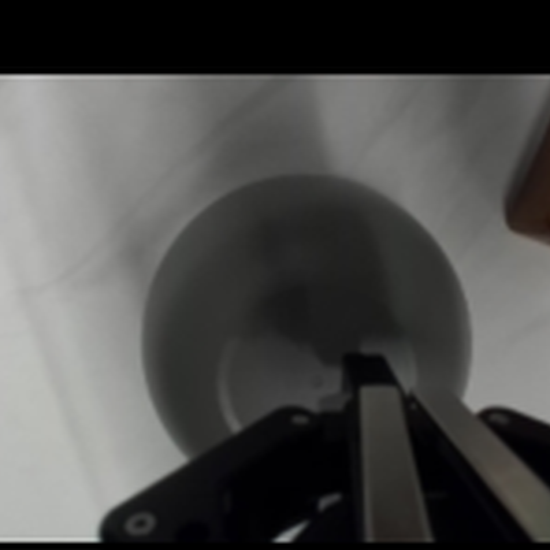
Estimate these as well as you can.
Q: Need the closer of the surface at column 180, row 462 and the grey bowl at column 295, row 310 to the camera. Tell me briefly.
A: The grey bowl at column 295, row 310, it seems.
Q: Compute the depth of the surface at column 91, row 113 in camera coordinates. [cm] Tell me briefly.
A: Roughly 23.3 centimetres from the viewpoint.
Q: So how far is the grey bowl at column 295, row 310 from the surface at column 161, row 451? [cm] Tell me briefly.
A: Roughly 13.9 centimetres in a straight line.
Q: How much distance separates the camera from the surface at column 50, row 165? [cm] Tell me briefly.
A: Roughly 23.5 centimetres.
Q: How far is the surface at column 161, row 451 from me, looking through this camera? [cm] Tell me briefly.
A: The camera is 25.7 centimetres from the surface at column 161, row 451.
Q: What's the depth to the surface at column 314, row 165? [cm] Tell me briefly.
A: About 24.0 centimetres.
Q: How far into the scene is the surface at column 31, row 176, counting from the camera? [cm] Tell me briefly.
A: Roughly 23.6 centimetres.
